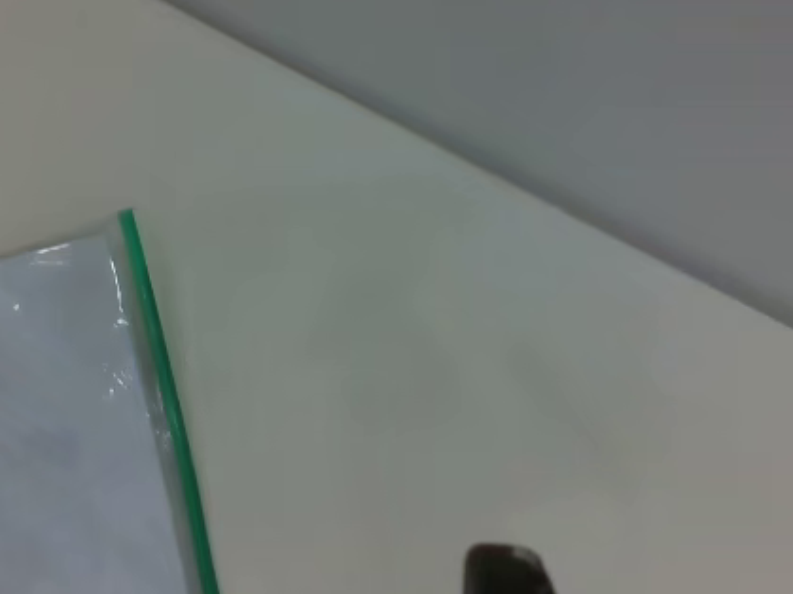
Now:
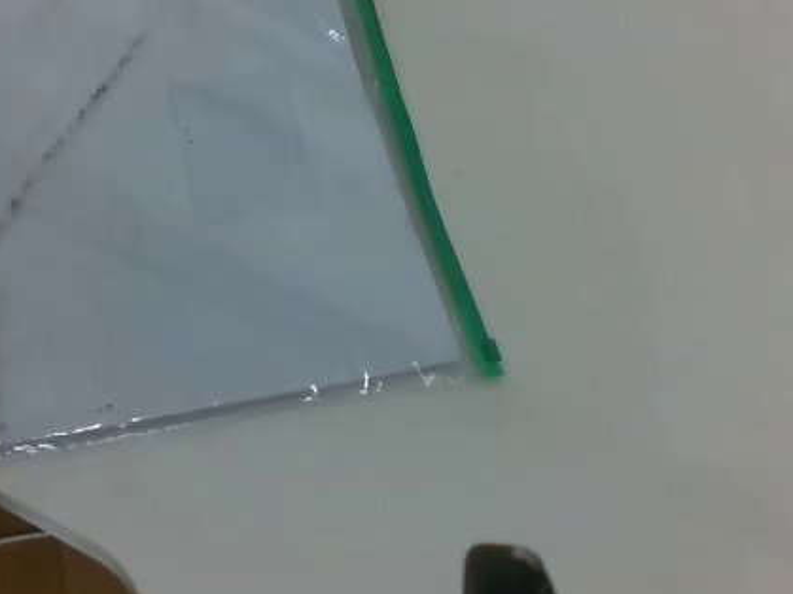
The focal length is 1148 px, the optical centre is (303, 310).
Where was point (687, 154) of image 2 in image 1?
[443, 509]
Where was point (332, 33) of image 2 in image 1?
[124, 376]
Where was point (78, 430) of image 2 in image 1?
out of view
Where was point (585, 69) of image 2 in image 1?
[359, 414]
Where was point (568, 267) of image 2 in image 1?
out of view
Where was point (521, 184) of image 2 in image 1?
[290, 547]
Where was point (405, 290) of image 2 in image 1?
out of view
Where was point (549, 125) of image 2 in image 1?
[321, 480]
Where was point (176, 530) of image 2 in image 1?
out of view
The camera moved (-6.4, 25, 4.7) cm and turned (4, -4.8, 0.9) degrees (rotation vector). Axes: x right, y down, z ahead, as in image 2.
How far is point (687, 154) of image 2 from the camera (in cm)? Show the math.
Match in image 1: (443, 509)
Lens distortion: small
Corrected for the turn = (443, 509) rotated by (-4, 4.8, -0.9) degrees = (549, 593)
Parallax in y = 593 − 154 = 439 px
Pixels from centre = 593 − 310 = 283 px
Depth = (focal length × move down − pixels from centre × move ahead) / parallax = (1148 × 25 − 283 × 4.7) / 439 = (28700 − 1330.1) / 439 = 27369.9 / 439 = 62.3 cm
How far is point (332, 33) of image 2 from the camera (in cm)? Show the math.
Match in image 1: (124, 376)
Lens distortion: small
Corrected for the turn = (124, 376) rotated by (-4, 4.8, -0.9) degrees = (222, 458)
Parallax in y = 458 − 33 = 425 px
Pixels from centre = 458 − 310 = 148 px
Depth = (focal length × move down − pixels from centre × move ahead) / parallax = (1148 × 25 − 148 × 4.7) / 425 = (28700 − 695.6) / 425 = 28004.4 / 425 = 65.9 cm
